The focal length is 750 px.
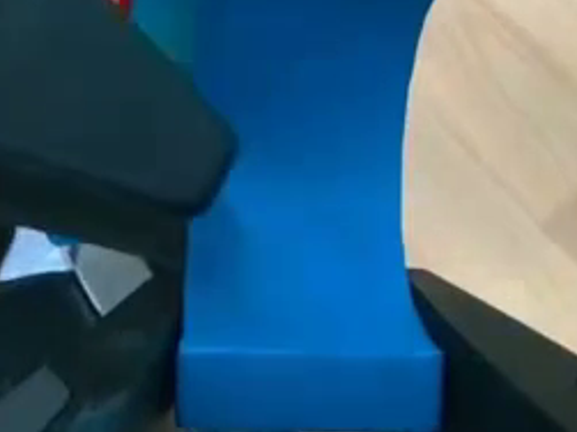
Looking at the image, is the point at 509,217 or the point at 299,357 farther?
the point at 509,217

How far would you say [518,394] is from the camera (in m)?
0.074

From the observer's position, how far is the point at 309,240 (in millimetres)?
99

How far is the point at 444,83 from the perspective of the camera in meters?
0.276

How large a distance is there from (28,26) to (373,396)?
0.189 ft

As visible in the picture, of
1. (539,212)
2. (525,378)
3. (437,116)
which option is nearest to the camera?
(525,378)

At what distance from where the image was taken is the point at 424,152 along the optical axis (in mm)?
290

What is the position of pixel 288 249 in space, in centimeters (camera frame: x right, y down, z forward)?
(0.0, 0.4, 9.8)

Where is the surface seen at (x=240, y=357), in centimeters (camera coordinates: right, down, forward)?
(-0.6, 1.6, 8.4)

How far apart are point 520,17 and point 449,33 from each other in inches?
1.10

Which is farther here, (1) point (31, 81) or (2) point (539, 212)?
(2) point (539, 212)

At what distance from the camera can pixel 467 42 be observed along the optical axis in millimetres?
265

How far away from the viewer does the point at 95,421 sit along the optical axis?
62mm

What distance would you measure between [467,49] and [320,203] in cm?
18.3

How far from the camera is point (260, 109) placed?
101 millimetres

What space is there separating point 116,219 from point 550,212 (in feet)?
0.568

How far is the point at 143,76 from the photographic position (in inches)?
3.29

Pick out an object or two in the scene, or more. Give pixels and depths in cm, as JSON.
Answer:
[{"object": "blue block", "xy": [316, 159], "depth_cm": 10.2}]
